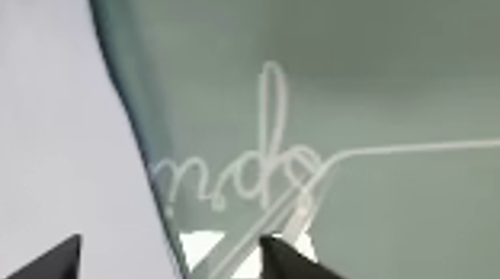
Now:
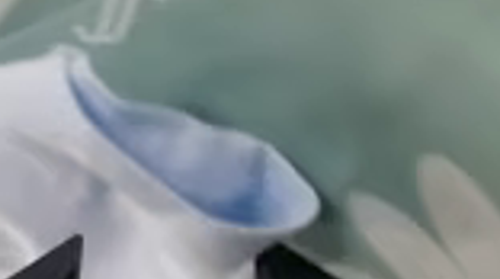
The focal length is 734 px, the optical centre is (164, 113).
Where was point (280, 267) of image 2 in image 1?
on the gripper
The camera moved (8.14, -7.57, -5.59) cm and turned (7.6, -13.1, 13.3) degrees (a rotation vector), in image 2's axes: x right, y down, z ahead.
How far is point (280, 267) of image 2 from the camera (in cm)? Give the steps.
Same point in image 1: it moves with the camera, so can't triangulate
Depth by eye ≈ 16.5 cm
